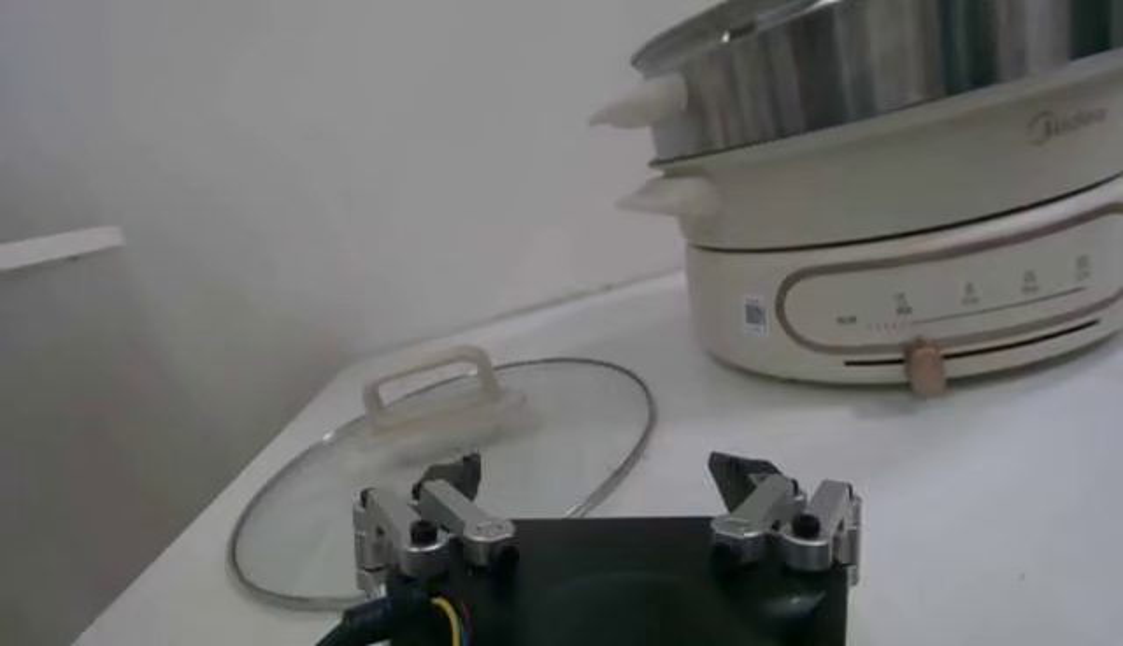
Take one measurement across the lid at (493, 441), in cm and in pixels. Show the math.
True span: about 29.3 cm
Endpoints: (230, 545), (643, 383)
Span in pixels = sqrt((643 - 230)^2 + (545 - 383)^2) = 444 px
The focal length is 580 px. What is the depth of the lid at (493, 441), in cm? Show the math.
Distance from the camera = focal length * true span / span in pixels = 580 * 29.3 / 444 = 38.3 cm
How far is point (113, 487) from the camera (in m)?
0.800
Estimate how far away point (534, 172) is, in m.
0.695
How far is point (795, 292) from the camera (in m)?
0.325
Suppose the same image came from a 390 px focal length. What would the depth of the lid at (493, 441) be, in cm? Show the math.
Distance from the camera = focal length * true span / span in pixels = 390 * 29.3 / 444 = 25.7 cm
